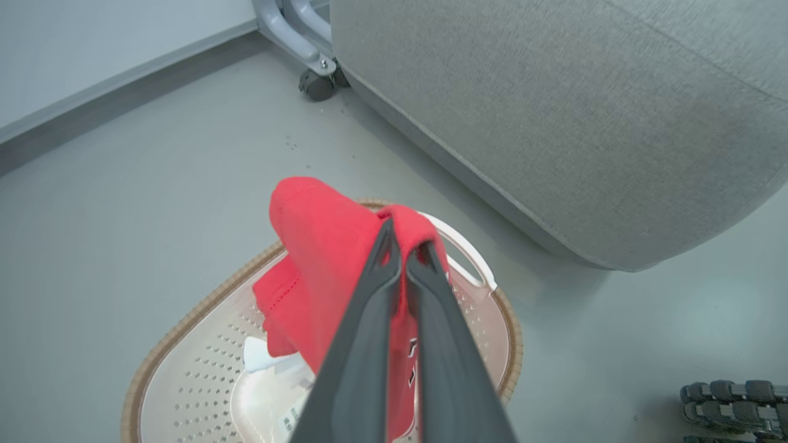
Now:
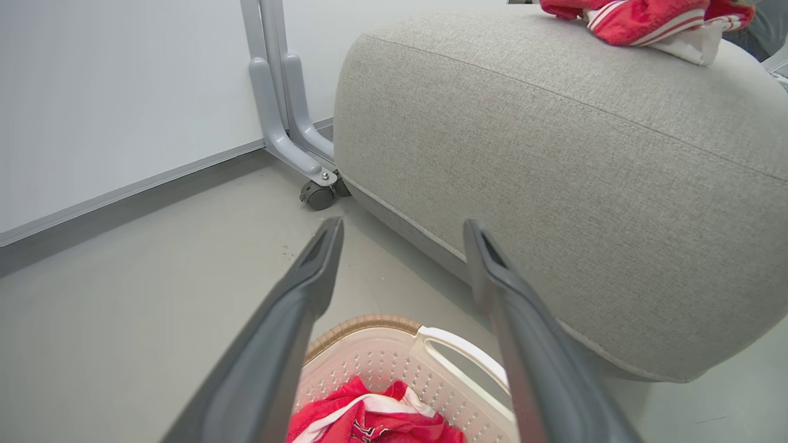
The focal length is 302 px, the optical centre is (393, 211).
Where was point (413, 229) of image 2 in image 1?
[410, 123]
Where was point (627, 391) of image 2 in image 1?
[585, 277]
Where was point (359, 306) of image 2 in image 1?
[358, 195]
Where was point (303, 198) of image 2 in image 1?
[302, 88]
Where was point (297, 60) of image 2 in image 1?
out of view
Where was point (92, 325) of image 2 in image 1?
[120, 206]
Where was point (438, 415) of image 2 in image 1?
hidden
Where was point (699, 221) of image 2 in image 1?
[674, 129]
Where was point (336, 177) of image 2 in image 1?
[335, 66]
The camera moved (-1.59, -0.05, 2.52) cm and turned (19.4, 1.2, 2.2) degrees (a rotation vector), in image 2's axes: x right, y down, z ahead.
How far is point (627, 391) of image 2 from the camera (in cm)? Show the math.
Match in image 1: (585, 277)
Lens distortion: too large to triangulate
Estimated depth ≈ 39.2 cm
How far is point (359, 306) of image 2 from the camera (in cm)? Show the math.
Match in image 1: (358, 195)
Lens distortion: small
Corrected for the turn = (358, 195) rotated by (-19.4, -1.2, -2.2) degrees = (351, 301)
Shift in x = 351 - 359 = -8 px, too small to triangulate
Estimated depth ≈ 44.7 cm
